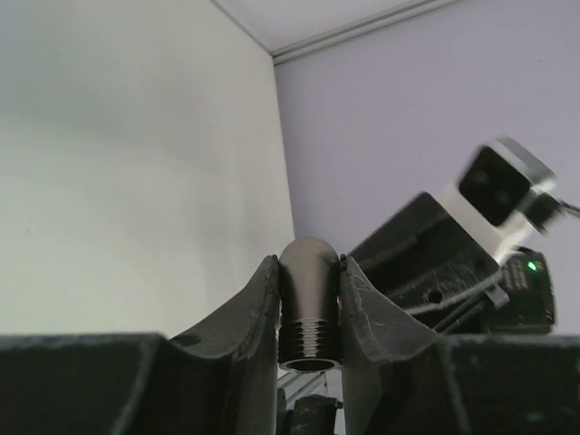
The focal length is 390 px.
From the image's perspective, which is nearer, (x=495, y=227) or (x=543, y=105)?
(x=495, y=227)

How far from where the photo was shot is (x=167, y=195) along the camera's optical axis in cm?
54.2

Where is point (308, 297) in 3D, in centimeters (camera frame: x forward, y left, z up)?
(12.2, -0.6, -2.5)

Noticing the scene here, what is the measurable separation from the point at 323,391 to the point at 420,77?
738mm

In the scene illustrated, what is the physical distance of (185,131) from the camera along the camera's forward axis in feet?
1.967

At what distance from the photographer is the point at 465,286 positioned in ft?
0.691

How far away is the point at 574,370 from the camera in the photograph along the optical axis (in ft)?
0.101

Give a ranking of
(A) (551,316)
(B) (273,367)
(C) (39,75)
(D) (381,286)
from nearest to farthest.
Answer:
(B) (273,367)
(D) (381,286)
(A) (551,316)
(C) (39,75)

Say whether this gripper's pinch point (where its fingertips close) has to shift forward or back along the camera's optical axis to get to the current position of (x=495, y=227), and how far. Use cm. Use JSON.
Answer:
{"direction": "forward", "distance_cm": 7.9}

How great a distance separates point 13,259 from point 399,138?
73.4 cm

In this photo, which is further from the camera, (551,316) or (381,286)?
(551,316)

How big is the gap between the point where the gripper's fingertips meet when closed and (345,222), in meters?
0.759

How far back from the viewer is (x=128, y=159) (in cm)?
49.2

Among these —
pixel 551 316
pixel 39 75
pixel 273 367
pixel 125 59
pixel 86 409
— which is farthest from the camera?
pixel 125 59

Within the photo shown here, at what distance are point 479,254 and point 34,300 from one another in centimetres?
37.5

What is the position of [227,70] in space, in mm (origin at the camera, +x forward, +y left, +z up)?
(743, 118, 278)

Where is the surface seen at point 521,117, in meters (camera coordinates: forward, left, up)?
(0.758, -0.471, 0.204)

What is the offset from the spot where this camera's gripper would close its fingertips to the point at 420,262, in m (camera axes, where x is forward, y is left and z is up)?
(0.072, -0.068, -0.008)

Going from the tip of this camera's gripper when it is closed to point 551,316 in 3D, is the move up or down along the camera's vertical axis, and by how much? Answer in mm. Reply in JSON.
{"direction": "down", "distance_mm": 51}

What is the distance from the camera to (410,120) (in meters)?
0.852

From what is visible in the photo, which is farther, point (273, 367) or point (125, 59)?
point (125, 59)

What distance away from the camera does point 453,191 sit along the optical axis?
0.787ft

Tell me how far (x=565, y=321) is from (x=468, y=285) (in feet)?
2.199

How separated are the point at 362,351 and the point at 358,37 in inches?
38.27

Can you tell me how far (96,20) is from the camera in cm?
48.5

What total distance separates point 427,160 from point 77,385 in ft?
2.852

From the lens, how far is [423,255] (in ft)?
0.730
